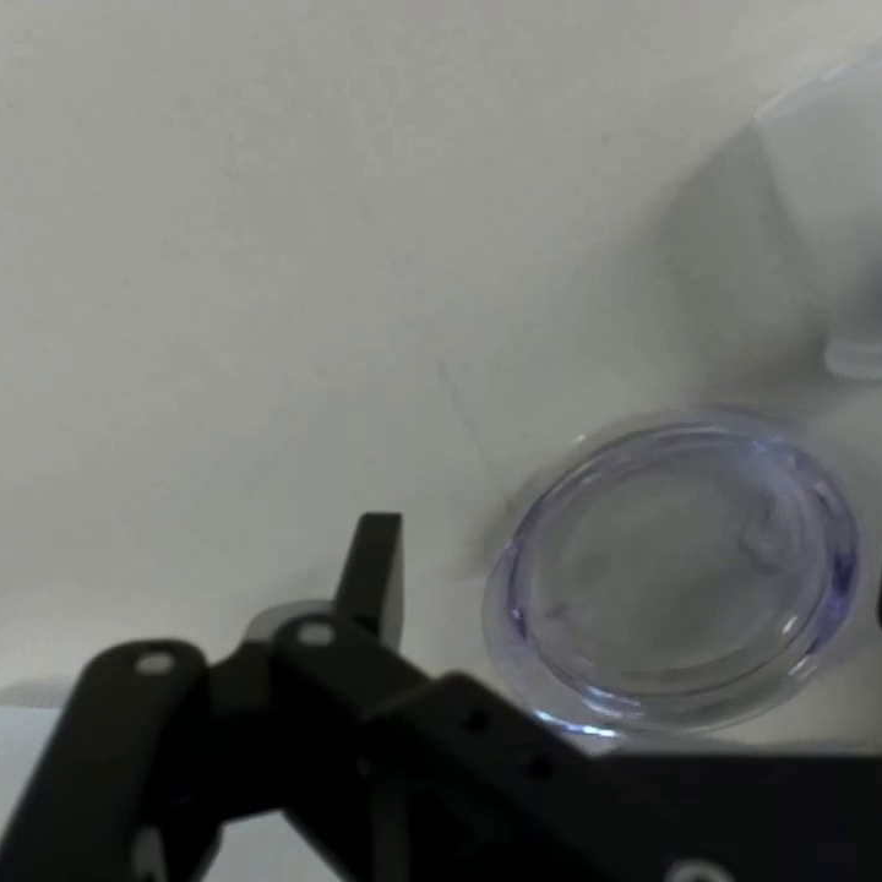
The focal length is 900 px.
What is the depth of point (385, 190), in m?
0.164
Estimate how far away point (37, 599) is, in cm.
19.9
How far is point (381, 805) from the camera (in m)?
0.097
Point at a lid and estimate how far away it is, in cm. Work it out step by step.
Position in the image: (674, 577)
Edge pixels: (492, 579), (855, 563)
Size in the image = √((855 - 492)² + (579 - 563)²) = 363 px
True size ≈ 8.2 cm
Distance from the camera = focal length × true size / size in the image = 900 × 8.2 / 363 = 20.3 cm
